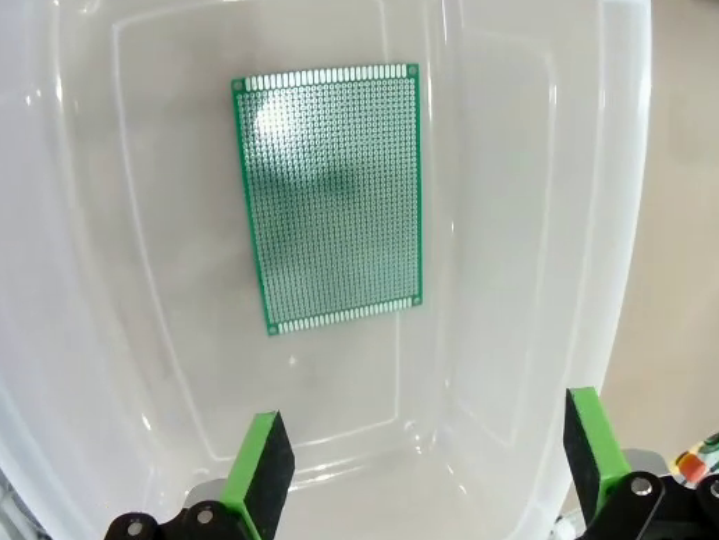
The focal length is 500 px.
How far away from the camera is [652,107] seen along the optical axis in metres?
0.261

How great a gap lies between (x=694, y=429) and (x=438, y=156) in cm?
45.7

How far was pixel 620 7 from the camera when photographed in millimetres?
122

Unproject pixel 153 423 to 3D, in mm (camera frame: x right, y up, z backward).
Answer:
(-112, -83, -250)

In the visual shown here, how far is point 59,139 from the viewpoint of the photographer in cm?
18.1

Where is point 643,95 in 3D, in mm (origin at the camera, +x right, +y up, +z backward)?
(87, 54, -131)

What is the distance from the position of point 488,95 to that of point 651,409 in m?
0.348

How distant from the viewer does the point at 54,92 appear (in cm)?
17.2

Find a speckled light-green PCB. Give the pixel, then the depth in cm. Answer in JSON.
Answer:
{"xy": [328, 195], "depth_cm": 22.7}

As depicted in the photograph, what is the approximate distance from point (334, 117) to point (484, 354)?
138mm

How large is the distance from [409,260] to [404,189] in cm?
3.8

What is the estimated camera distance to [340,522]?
0.314m

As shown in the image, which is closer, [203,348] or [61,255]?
[61,255]

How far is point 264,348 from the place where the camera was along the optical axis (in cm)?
25.1

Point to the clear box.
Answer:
(600, 206)

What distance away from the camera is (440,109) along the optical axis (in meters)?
0.224

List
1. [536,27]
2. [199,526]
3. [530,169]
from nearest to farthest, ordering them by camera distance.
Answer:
[199,526]
[536,27]
[530,169]

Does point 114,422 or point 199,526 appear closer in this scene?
point 199,526

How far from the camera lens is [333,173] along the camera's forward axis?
22.3 cm
